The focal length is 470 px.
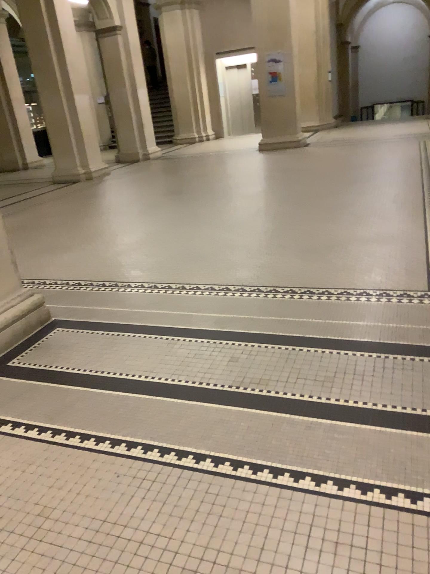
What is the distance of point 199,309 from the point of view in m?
3.33

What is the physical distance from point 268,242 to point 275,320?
1.62 metres

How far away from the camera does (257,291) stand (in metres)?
3.49

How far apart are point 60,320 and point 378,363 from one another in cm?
219

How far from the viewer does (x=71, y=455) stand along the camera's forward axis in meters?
2.04

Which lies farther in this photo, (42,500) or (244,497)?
(42,500)

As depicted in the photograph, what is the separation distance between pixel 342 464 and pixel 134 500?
799 millimetres

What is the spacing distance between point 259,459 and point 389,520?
0.51 metres

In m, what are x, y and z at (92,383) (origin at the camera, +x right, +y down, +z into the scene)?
(-0.67, 0.56, 2.58)

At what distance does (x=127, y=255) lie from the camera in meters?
4.58

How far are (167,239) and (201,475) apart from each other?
331cm

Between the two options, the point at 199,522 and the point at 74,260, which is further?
the point at 74,260

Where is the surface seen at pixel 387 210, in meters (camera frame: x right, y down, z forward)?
(1.82, -0.73, 4.97)

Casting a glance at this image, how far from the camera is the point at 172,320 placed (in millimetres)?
3207

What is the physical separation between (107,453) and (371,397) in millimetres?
1205

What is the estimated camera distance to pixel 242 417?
215 cm

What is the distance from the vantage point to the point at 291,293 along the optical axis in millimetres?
3379

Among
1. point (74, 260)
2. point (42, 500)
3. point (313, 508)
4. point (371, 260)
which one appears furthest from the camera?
point (74, 260)

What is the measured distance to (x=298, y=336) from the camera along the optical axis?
2.79m

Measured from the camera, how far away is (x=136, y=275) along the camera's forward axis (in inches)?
161

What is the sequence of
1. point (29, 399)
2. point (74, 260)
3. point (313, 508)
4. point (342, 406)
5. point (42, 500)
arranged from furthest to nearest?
point (74, 260)
point (29, 399)
point (342, 406)
point (42, 500)
point (313, 508)

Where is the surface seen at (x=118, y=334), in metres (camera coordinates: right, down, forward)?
(-0.63, 0.35, 3.13)

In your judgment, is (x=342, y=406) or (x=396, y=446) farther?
(x=342, y=406)
